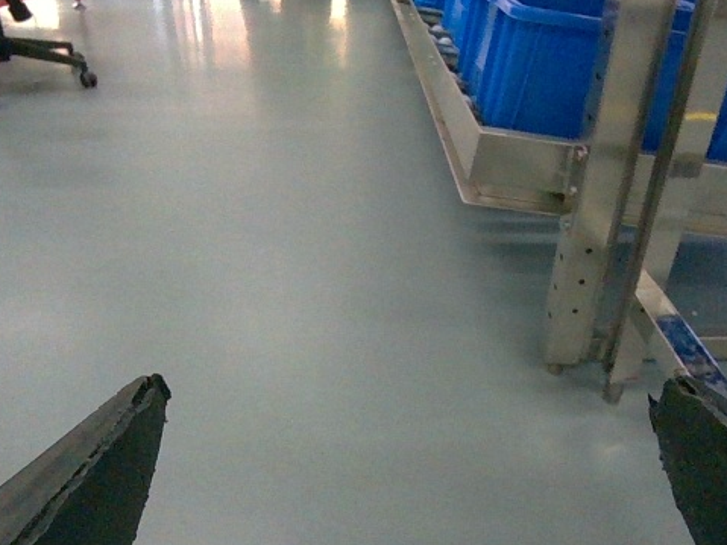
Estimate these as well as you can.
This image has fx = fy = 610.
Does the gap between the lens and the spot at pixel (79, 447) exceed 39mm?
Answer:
yes
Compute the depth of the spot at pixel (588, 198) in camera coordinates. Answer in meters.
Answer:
0.777m
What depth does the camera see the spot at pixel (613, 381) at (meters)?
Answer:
0.873m
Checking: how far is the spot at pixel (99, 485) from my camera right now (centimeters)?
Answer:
8.2cm
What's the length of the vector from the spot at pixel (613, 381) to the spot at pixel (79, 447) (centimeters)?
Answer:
89.4cm
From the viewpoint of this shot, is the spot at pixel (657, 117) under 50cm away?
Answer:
no
